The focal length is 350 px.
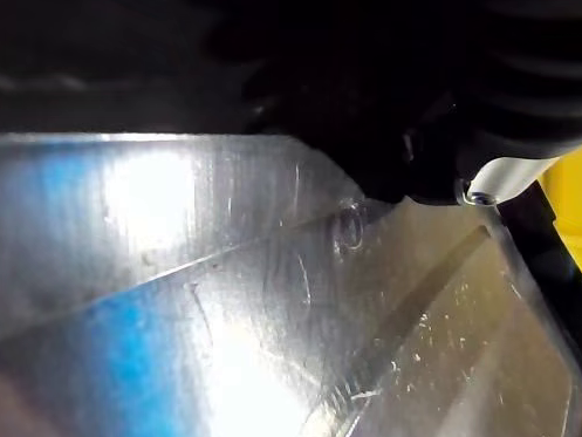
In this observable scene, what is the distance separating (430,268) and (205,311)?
0.237 feet

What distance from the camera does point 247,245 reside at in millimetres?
70

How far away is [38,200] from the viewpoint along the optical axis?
50 millimetres

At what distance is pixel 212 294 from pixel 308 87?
4.2cm

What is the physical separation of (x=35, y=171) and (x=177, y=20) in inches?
1.16

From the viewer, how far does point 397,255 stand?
0.322 feet

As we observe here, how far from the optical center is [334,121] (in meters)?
0.072

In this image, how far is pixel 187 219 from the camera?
0.206ft

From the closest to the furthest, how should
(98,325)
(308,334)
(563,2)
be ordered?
(563,2)
(98,325)
(308,334)

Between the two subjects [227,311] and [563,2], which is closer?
[563,2]

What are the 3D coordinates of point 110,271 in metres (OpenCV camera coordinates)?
(-0.026, 0.008, 0.055)

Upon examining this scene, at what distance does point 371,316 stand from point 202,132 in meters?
0.059

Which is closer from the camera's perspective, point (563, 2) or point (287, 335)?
point (563, 2)

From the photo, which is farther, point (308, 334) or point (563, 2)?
point (308, 334)

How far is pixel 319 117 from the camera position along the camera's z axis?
72mm

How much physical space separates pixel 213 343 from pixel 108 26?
51mm

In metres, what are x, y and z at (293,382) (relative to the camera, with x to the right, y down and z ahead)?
(0.001, 0.031, 0.069)

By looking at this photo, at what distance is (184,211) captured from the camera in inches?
2.45

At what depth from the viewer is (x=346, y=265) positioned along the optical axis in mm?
86

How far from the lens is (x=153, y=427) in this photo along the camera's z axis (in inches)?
2.10

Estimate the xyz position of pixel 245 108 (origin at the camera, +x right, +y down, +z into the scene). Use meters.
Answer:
(-0.008, -0.021, 0.067)

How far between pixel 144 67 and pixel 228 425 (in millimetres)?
58

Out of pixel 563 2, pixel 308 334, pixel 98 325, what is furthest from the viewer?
pixel 308 334
